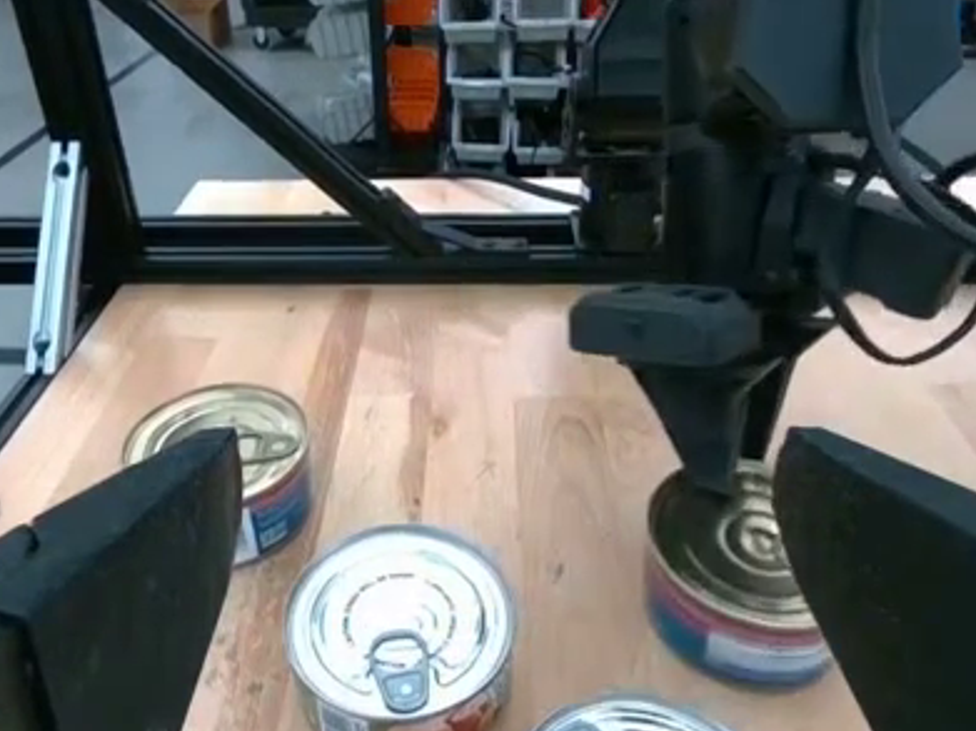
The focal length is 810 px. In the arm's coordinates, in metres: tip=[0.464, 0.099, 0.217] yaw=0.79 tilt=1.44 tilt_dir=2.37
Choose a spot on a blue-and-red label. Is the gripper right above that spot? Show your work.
Blue-and-red label: pixel (737, 644)
Spot straight below the gripper: below the image
Offset right in the image: about 0.094 m
Offset up in the image: about 0.117 m
Image right, in the arm's axes = (cos(yaw), sin(yaw)) = (cos(0.79), sin(0.79)) = (0.704, 0.710)
Image up, in the arm's axes = (-sin(yaw), cos(yaw)) = (-0.710, 0.704)
Move = offset right * image right + offset up * image up = 0.094 * (0.704, 0.710) + 0.117 * (-0.710, 0.704) = (-0.017, 0.149) m
Target = tip + move = (0.464, 0.099) + (-0.017, 0.149) = (0.447, 0.248) m
Distance to move = sqrt((-0.017)^2 + 0.149^2) = 0.150 m
Lined up (within 0.02 m)? 0.150 >= 0.02, so no
